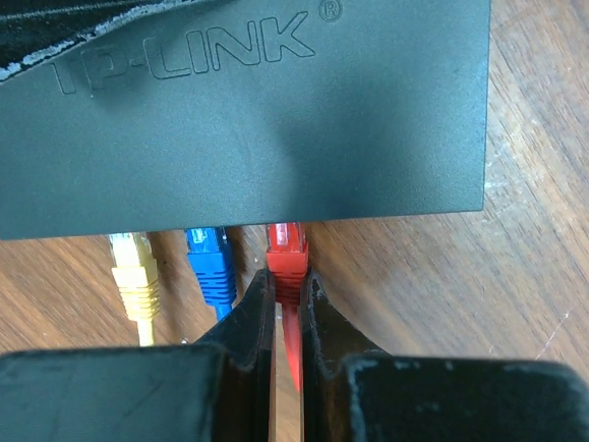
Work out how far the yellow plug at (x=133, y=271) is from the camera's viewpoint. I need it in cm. approximately 14.4cm
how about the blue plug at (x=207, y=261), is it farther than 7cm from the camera yes
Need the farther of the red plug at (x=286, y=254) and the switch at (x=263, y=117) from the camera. the red plug
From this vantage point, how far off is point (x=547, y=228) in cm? approximately 13.0cm
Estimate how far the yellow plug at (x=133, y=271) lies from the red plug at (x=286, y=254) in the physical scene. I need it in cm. approximately 5.9cm
